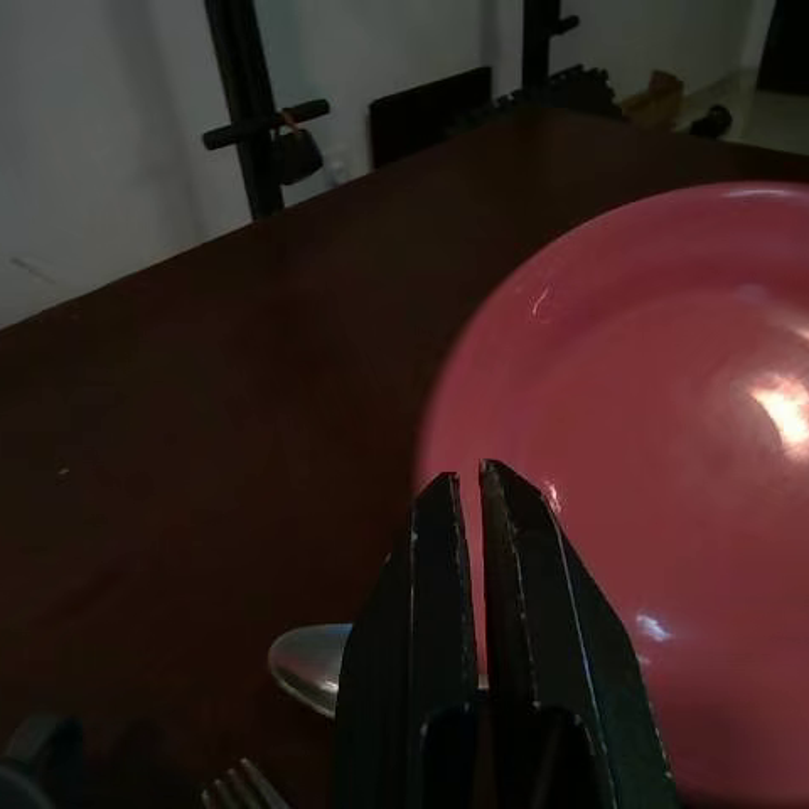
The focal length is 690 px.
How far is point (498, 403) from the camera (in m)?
0.201
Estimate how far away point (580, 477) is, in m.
0.196
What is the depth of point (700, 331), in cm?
20.8
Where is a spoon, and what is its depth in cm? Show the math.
Pixel: (316, 661)
Opposite edges: (298, 700), (313, 626)
Size in the image = √((313 − 298)² + (700 − 626)²) = 76 px
True size ≈ 2.7 cm
Distance from the camera = focal length × true size / size in the image = 690 × 2.7 / 76 = 24.5 cm
